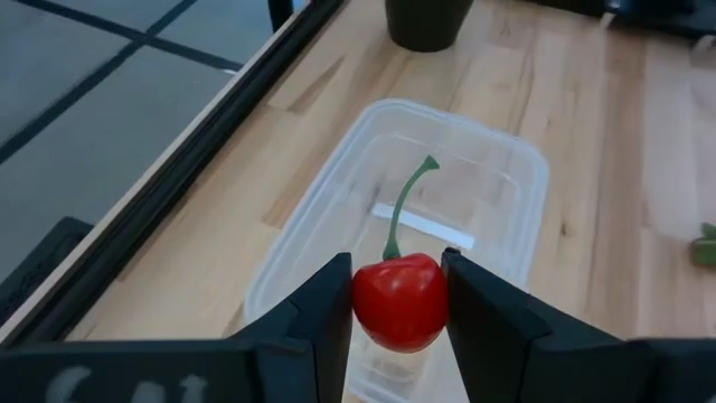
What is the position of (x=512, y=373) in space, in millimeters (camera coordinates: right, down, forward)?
(27, 30, 64)

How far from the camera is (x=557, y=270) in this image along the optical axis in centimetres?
27.1

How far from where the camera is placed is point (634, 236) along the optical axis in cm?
28.6

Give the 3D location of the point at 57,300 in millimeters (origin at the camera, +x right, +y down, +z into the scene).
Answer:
(-202, 63, 238)

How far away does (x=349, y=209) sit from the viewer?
0.294 meters

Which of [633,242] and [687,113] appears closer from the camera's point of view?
[633,242]

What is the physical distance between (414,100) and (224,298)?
0.251 m

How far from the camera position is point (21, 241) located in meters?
1.231

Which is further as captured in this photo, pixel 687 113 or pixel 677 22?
pixel 677 22

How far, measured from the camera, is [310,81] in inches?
14.72

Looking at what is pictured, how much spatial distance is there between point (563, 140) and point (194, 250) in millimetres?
337

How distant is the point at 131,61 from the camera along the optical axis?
1743 mm

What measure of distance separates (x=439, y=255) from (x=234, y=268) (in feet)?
0.501

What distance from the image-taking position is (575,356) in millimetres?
48

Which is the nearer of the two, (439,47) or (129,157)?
(439,47)

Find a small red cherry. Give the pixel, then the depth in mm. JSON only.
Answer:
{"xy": [399, 301], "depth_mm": 89}

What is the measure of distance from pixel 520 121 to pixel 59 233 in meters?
1.513

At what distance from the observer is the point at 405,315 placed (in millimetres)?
90
